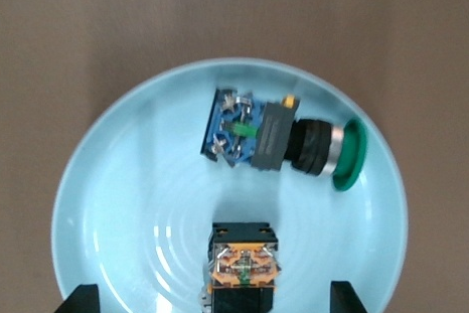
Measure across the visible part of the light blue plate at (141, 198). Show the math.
Real size ~ 18.2 cm
Edges: (53, 219), (407, 219)
Size in the image = 407 - 53 = 354 px
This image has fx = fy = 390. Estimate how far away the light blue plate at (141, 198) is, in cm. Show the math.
Depth = focal length * real size / size in the image = 390 * 18.2 / 354 = 20.1 cm
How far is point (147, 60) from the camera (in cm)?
20.5
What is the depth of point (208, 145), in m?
0.186
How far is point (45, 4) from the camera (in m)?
0.196
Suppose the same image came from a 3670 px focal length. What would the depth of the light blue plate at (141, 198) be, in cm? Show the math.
Depth = focal length * real size / size in the image = 3670 * 18.2 / 354 = 188.7 cm
